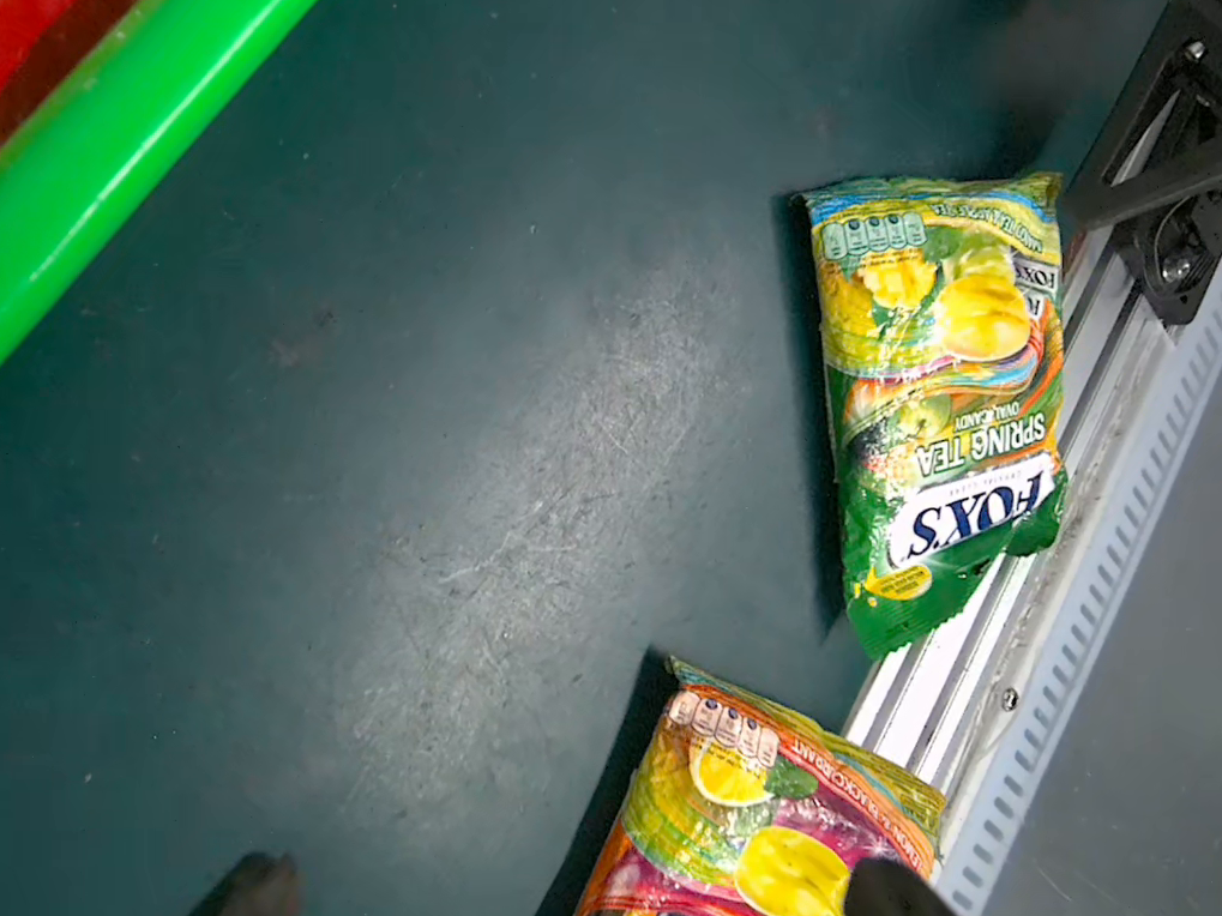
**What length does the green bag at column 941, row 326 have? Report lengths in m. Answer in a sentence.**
At its longest, the green bag at column 941, row 326 measures roughly 0.152 meters.

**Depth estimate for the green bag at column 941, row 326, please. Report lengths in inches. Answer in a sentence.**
From the viewpoint of this photo, the green bag at column 941, row 326 is 12.0 inches away.

